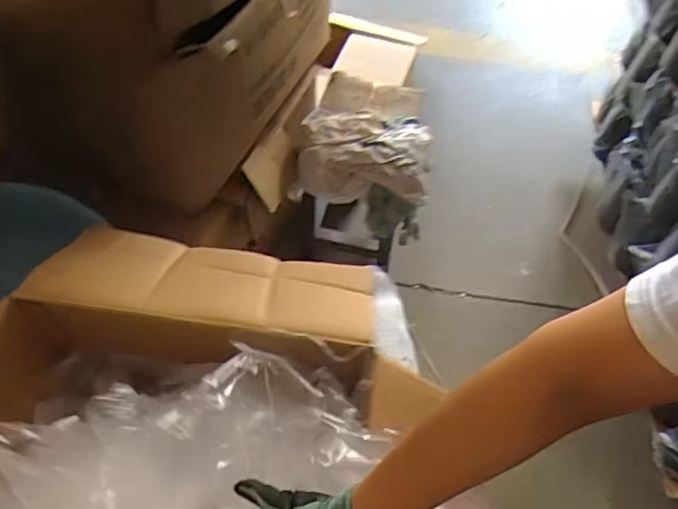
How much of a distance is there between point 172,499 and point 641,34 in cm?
155.8

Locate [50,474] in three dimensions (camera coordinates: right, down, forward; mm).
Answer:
(-234, 179, 451)

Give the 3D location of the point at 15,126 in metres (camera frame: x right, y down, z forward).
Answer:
(-0.701, -0.272, 1.297)

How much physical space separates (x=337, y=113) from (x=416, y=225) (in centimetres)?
33.0

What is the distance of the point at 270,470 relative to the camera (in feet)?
1.914

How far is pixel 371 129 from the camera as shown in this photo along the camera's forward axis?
1346 mm

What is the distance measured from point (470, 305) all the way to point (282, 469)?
1135mm

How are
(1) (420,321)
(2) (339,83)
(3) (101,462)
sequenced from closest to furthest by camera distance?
(3) (101,462) → (2) (339,83) → (1) (420,321)

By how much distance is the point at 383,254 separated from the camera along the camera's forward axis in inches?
61.12

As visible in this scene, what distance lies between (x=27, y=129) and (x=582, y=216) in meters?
1.443

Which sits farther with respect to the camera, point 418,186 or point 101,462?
point 418,186

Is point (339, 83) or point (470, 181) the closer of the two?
point (339, 83)

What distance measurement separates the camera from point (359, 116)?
53.58 inches

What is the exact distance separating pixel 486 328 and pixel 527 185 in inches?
21.33

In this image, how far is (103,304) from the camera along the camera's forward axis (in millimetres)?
693

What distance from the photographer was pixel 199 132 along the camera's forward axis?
1.267 m

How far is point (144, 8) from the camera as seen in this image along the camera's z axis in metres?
0.893

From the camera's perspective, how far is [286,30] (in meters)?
1.175

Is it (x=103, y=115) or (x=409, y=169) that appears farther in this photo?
(x=409, y=169)

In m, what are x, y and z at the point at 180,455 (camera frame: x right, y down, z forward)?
(-0.151, 0.192, 0.530)

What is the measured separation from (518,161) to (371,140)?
78.5 cm

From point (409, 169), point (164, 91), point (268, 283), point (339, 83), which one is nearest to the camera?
point (268, 283)

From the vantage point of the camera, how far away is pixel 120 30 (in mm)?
952
